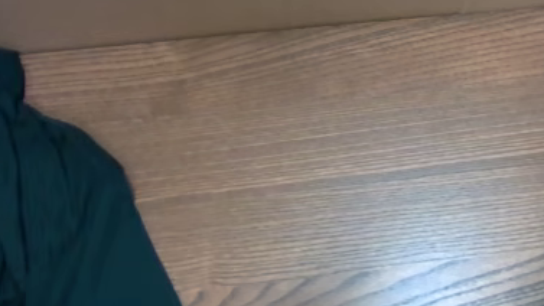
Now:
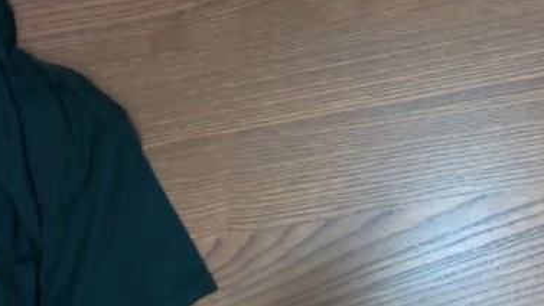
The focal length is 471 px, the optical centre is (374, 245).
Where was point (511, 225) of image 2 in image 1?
[478, 290]
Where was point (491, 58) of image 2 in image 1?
[463, 138]
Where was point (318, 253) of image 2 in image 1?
out of view
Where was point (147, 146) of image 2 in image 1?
[140, 200]
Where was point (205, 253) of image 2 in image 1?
[187, 304]
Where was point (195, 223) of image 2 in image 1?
[180, 275]
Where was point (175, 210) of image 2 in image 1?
[161, 262]
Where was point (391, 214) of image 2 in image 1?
[367, 275]
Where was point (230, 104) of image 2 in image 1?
[221, 166]
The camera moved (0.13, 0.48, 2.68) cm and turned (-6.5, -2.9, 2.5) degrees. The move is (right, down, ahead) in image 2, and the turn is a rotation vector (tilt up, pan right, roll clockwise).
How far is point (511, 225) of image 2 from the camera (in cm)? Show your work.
Same point in image 1: (478, 290)
Lens distortion: small
Corrected for the turn = (478, 290) rotated by (6.5, 2.9, -2.5) degrees = (504, 232)
Shift in x = 504 - 511 = -7 px, too small to triangulate
Depth by eye: about 39.3 cm
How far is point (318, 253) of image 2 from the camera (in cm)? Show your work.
Same point in image 1: out of view, so can't triangulate
Depth by eye: about 39.4 cm
